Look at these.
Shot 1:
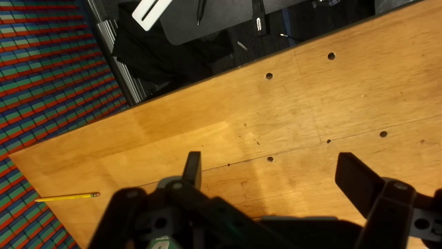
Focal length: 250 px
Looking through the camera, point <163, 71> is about 0.981 meters away.
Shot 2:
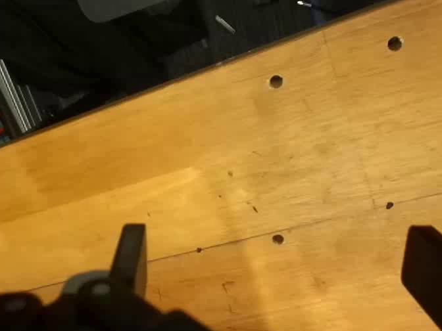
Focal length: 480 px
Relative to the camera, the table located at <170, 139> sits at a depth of 0.383 meters.
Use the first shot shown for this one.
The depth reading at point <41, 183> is 0.563 meters.
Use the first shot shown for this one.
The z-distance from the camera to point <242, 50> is 1.048 meters.
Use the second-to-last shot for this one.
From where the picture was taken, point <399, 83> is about 0.313 meters away.
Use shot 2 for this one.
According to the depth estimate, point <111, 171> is 0.405 meters from the camera.
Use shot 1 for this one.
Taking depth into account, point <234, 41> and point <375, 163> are 0.800 meters apart.
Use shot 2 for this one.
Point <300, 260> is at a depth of 0.410 meters.
